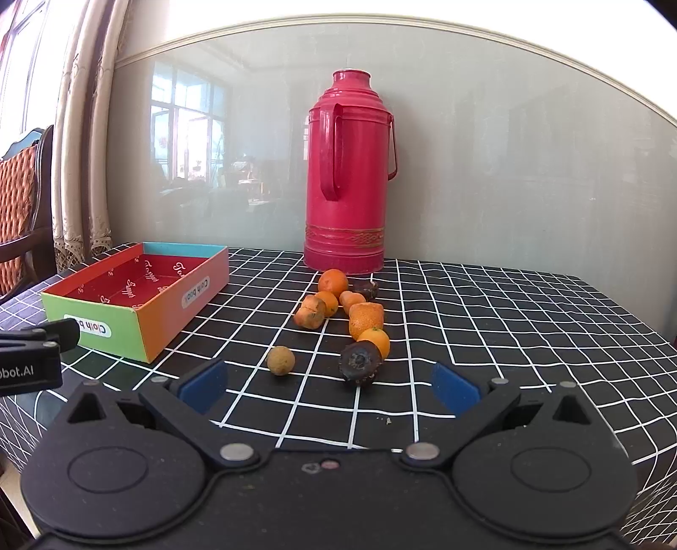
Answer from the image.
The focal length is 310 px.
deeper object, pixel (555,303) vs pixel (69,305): Pixel (555,303)
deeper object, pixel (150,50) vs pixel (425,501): Pixel (150,50)
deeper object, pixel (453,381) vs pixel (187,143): Pixel (187,143)
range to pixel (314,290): 45 cm
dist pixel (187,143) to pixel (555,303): 82 cm
